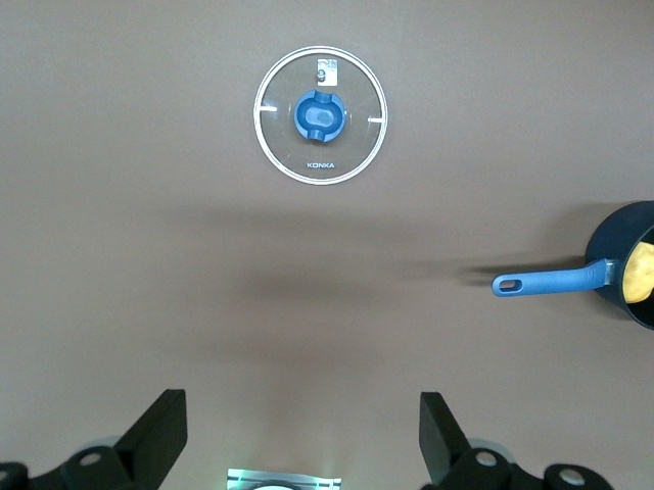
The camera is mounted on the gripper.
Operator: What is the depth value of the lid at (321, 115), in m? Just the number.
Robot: 0.466
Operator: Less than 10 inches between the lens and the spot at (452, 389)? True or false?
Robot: false
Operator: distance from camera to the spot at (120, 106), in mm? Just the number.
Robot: 503
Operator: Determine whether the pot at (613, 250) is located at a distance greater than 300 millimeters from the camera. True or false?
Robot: true
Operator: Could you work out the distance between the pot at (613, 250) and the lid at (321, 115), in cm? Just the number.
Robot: 42.3
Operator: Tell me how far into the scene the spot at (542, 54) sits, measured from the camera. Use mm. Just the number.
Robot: 497
